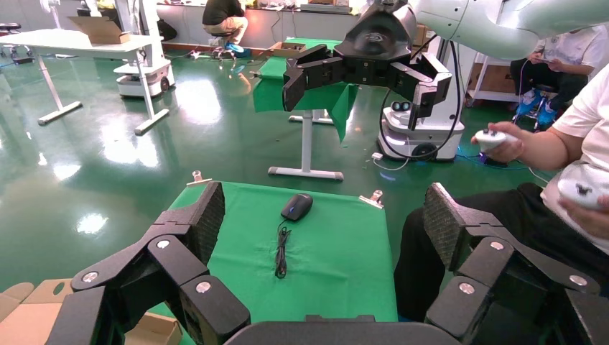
dist the spot at pixel column 145, row 153 to the spot at pixel column 323, row 203, in metres?
2.23 m
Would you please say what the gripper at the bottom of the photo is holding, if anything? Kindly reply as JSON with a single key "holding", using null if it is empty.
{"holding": null}
Which of the black mouse @ column 297, row 207 and the spot at pixel column 151, row 217 is at the greater distance from the camera?
the spot at pixel column 151, row 217
Please report the distance between the lens and the spot at pixel column 243, row 75. (in metres)
4.55 m
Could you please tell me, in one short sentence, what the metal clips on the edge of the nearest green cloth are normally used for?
Clips like these are normally used to hold cloth or papers firmly in place.
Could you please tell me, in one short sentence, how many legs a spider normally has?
A spider normally has eight legs.
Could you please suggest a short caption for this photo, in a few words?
Robot grippers in a green-floored workspace
Any idea how far the black mouse @ column 297, row 207 is from the spot at pixel column 61, row 160, in metres?
2.52 m
